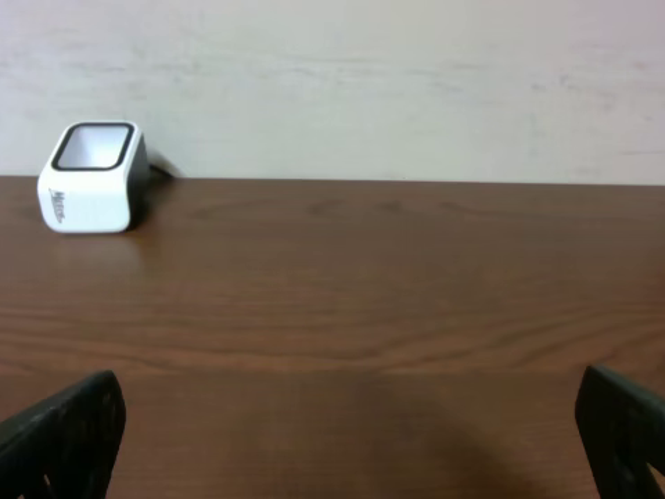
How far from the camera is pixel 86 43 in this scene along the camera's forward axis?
50.6 cm

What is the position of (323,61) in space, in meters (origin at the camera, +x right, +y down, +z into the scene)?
(-0.010, -0.218, 0.521)

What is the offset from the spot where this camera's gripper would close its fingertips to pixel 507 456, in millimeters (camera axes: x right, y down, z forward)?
(98, 84, 158)

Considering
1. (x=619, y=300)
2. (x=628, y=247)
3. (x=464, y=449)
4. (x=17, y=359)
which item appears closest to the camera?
(x=464, y=449)

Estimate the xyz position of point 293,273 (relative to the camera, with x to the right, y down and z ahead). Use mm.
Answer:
(-35, 22, 408)

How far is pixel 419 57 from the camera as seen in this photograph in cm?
52.1

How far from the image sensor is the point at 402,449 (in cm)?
25.7

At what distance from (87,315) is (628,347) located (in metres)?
0.42

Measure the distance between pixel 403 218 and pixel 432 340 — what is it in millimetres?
199

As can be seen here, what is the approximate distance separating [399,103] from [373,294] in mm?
277

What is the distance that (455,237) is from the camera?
46.8cm

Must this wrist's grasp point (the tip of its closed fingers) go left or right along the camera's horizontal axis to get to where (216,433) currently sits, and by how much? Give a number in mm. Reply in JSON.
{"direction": "left", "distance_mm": 70}

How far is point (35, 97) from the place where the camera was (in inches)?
21.08

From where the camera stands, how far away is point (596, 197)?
1.856 ft

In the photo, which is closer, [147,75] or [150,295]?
[150,295]

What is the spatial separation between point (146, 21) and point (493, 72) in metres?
0.40

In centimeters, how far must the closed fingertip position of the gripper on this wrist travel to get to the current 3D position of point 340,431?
18.9

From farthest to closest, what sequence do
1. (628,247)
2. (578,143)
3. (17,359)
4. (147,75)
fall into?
(578,143), (147,75), (628,247), (17,359)

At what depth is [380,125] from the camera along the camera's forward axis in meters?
0.56

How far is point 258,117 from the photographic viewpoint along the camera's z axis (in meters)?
0.55

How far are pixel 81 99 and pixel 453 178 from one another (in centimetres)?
47.2

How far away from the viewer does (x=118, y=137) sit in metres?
0.48

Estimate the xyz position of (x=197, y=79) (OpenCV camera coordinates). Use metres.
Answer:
(-0.158, -0.199, 0.527)

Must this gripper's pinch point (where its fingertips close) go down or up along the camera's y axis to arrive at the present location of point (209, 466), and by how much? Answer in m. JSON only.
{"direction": "down", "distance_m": 0.086}

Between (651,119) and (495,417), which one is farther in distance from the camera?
(651,119)

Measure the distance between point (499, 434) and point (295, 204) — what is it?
1.116 ft

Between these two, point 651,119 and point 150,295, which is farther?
point 651,119
